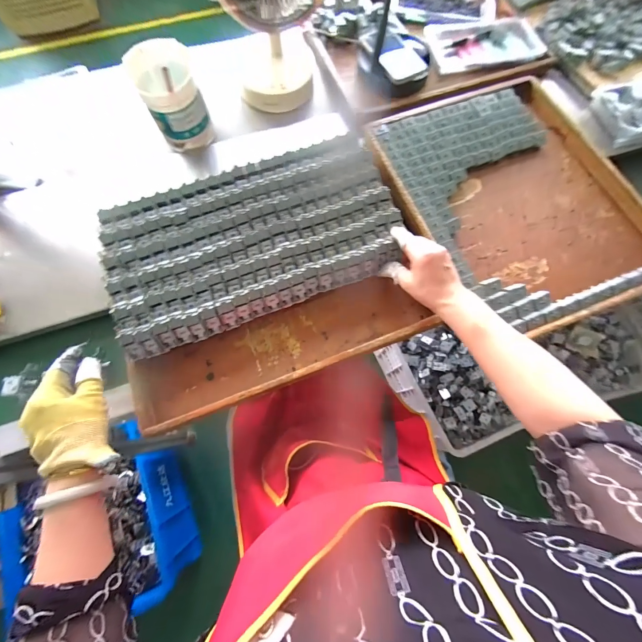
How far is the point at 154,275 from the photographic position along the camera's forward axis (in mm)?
478

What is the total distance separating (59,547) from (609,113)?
1127mm

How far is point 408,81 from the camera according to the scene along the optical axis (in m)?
0.681

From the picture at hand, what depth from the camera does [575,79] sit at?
69.0cm

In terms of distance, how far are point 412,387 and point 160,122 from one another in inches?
36.39

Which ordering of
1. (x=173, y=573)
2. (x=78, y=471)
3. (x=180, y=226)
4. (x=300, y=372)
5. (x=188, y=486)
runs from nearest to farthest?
(x=78, y=471)
(x=300, y=372)
(x=180, y=226)
(x=173, y=573)
(x=188, y=486)

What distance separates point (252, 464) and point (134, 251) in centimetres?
41.6

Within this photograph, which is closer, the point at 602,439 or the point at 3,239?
the point at 602,439

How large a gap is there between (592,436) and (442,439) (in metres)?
0.642

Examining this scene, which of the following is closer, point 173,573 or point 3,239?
point 3,239

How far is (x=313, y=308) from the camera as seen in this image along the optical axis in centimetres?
50.6

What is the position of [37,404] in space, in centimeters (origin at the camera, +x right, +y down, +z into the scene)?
(-31.7, 9.3, 32.9)

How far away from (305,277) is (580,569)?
40.0cm

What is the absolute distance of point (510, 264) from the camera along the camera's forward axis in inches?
20.73

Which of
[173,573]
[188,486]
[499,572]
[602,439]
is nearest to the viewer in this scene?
[499,572]

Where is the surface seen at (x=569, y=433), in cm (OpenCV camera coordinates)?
(25.7, 11.6, 30.5)

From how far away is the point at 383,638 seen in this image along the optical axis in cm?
16.5

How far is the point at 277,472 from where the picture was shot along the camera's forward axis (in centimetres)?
46.7

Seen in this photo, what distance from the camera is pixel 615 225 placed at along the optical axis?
1.746ft

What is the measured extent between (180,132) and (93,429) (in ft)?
1.891

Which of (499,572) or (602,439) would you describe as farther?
(602,439)

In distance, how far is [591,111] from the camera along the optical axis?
2.127ft

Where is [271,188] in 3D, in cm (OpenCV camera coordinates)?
(-8.7, -23.2, 51.7)
